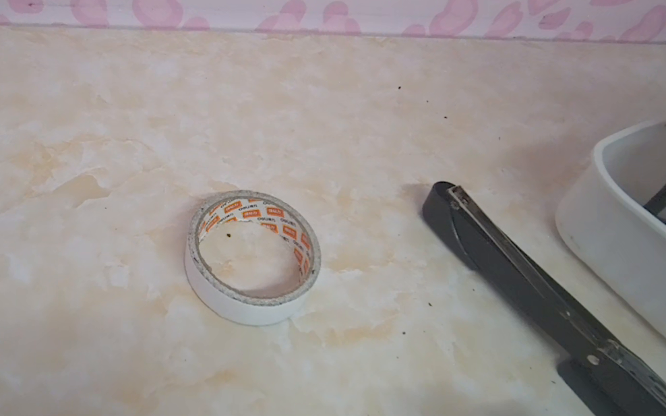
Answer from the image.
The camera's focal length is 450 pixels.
**Question:** So how far away from us is the tape at (234, 303) in this picture?
[A] 68.3 centimetres
[B] 43.5 centimetres
[C] 27.7 centimetres
**Answer:** [C] 27.7 centimetres

**Question:** How far is pixel (336, 121) from me, looking through this camera?
[A] 10.3 centimetres
[B] 45.9 centimetres
[C] 21.8 centimetres
**Answer:** [B] 45.9 centimetres

**Question:** I want to know how far pixel (420, 74) is from the camera.
[A] 85.4 centimetres
[B] 200.4 centimetres
[C] 55.7 centimetres
[D] 130.8 centimetres
**Answer:** [C] 55.7 centimetres

**Question:** What's the camera's distance to pixel (29, 73)?
[A] 7.7 centimetres
[B] 36.6 centimetres
[C] 16.8 centimetres
[D] 3.6 centimetres
**Answer:** [B] 36.6 centimetres

**Question:** Could you estimate how far pixel (139, 246) is from the camera?
[A] 29.8 centimetres
[B] 56.3 centimetres
**Answer:** [A] 29.8 centimetres

**Question:** Which one is more distant from the lens: pixel (365, 195) or pixel (216, 369)?
[A] pixel (216, 369)
[B] pixel (365, 195)
**Answer:** [B] pixel (365, 195)

**Question:** Depth of pixel (148, 30) from the viewer?
[A] 46.3 centimetres
[B] 79.2 centimetres
**Answer:** [A] 46.3 centimetres

